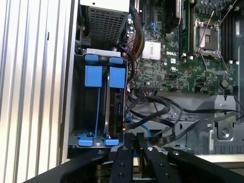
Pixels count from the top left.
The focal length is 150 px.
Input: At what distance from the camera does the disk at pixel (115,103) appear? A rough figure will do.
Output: It's 199 millimeters away.
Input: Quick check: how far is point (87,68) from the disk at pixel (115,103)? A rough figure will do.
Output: The distance is about 58 millimeters.
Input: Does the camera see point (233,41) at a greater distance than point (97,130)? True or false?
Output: true
